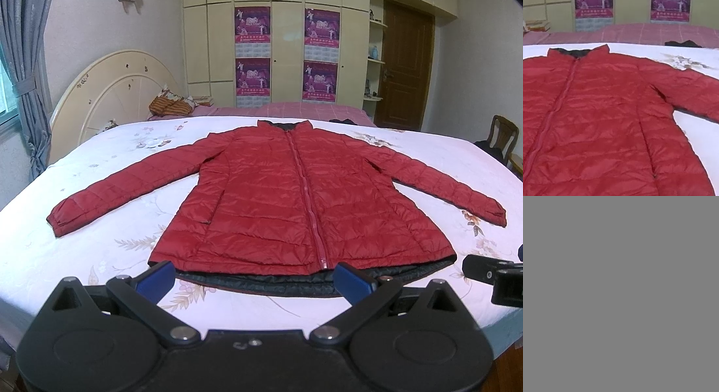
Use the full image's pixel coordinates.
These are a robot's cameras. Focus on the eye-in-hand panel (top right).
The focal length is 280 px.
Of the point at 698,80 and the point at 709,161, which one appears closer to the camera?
the point at 709,161

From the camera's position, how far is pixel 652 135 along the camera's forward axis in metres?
0.358

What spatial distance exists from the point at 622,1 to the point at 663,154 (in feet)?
7.920

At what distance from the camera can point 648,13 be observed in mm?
2557

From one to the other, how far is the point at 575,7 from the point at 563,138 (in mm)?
2438

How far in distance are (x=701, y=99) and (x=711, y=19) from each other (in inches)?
91.05

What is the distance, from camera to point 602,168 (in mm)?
300

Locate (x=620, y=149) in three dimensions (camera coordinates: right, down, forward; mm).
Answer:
(-1, 63, 331)

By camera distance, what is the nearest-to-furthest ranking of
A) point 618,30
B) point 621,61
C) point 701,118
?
point 701,118, point 621,61, point 618,30

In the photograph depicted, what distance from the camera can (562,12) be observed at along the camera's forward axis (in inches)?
102.22

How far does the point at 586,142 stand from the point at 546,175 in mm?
74

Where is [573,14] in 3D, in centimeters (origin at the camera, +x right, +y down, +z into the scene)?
(-46.0, -82.7, 260.0)

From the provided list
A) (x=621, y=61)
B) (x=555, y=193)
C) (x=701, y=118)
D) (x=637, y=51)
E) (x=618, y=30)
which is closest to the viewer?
(x=555, y=193)

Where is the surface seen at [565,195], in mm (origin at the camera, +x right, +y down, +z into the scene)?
(-57, 96, 261)

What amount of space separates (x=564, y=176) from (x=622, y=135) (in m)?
0.104

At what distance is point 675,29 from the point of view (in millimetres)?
2067

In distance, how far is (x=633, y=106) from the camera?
1.419 feet

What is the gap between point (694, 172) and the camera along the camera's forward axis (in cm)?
29.5

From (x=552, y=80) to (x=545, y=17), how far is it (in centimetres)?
229.8

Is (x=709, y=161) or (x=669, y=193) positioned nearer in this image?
(x=669, y=193)

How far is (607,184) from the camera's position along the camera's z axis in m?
0.276

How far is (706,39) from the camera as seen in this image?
1814mm

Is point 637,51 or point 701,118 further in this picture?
point 637,51
